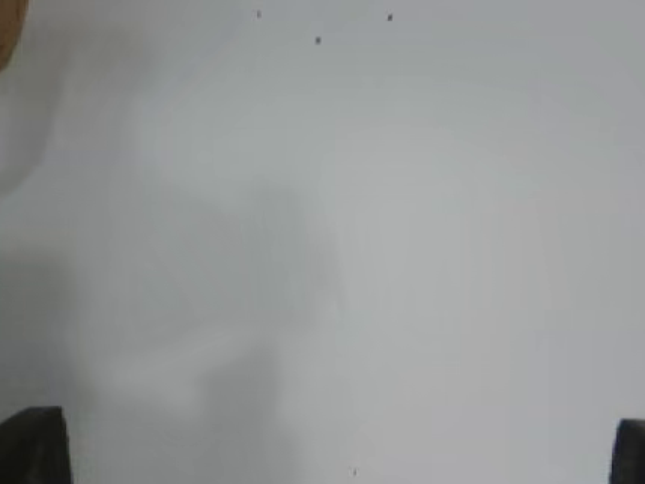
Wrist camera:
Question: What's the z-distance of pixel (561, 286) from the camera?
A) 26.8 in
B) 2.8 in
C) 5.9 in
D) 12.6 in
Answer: D

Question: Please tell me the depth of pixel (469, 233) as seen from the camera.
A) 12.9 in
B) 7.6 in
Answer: A

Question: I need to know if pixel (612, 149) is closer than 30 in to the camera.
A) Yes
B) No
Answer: A

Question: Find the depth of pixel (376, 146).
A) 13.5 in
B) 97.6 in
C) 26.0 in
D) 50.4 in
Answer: A

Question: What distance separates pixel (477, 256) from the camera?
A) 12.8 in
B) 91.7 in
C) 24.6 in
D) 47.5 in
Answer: A

